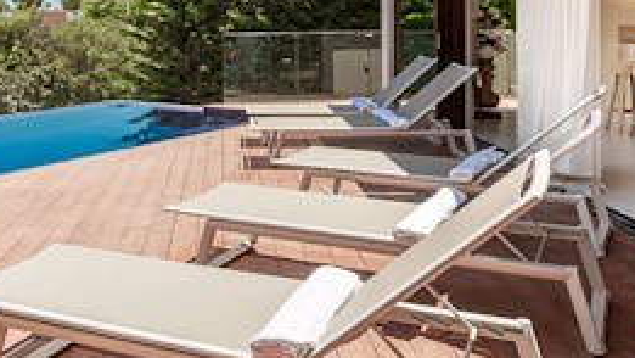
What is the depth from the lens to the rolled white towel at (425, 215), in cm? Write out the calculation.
Opposite edges: (397, 240), (459, 190)
Actual span parallel to the image plane ≈ 31.3 cm
Apparent span = √((459 - 397)² + (240 - 190)²) = 80 px
Focal length ≈ 870 px
Depth = focal length · actual span / apparent span = 870 · 31.3 / 80 = 340.4 cm
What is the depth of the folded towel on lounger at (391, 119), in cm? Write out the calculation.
Opposite edges: (372, 110), (405, 125)
Actual span parallel to the image plane ≈ 29.7 cm
Apparent span = √((405 - 372)² + (125 - 110)²) = 36 px
Depth = focal length · actual span / apparent span = 870 · 29.7 / 36 = 717.8 cm
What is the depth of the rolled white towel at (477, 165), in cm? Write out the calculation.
Opposite edges: (449, 181), (503, 149)
Actual span parallel to the image plane ≈ 32.1 cm
Apparent span = √((503 - 449)² + (181 - 149)²) = 63 px
Depth = focal length · actual span / apparent span = 870 · 32.1 / 63 = 443.3 cm
